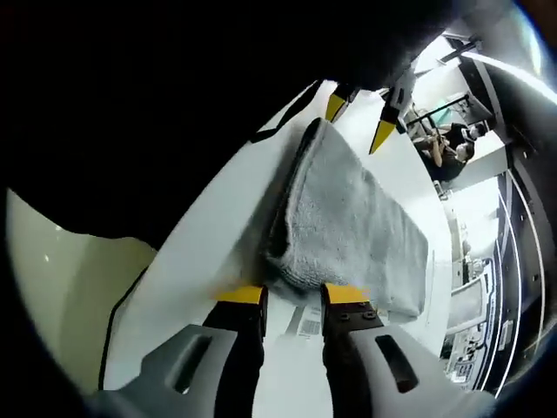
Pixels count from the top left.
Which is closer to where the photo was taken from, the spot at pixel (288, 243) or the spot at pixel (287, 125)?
spot at pixel (288, 243)
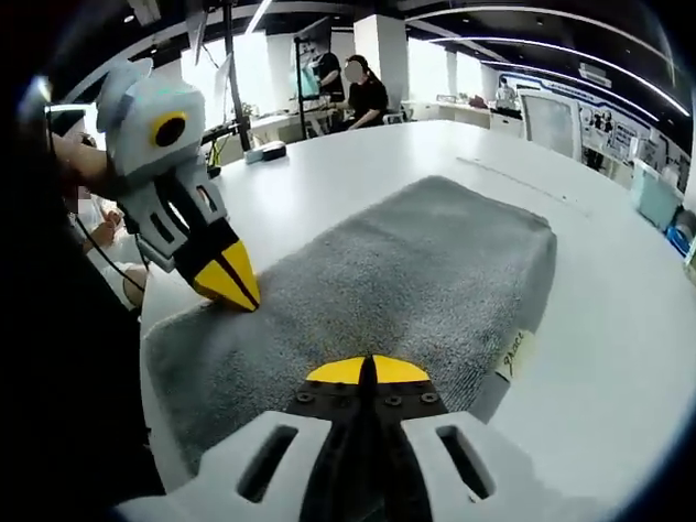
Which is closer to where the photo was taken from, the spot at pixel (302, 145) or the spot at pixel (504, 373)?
spot at pixel (504, 373)
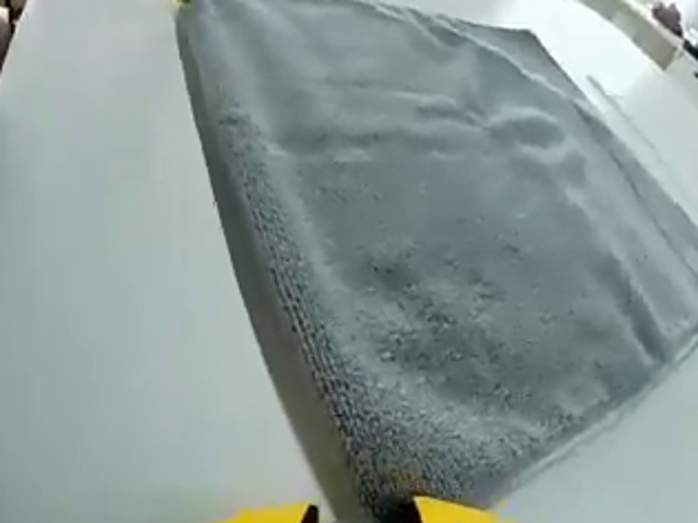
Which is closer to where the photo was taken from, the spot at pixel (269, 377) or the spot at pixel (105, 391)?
spot at pixel (105, 391)
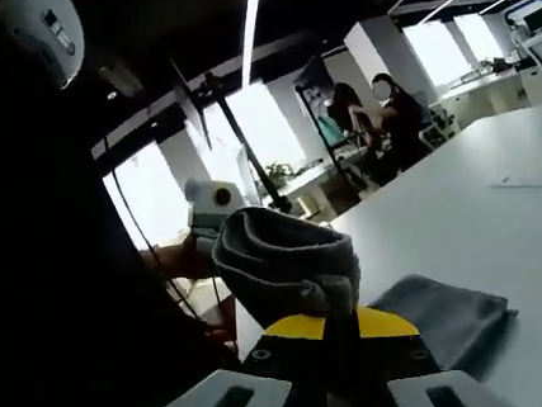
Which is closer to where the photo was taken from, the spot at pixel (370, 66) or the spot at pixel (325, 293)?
spot at pixel (325, 293)
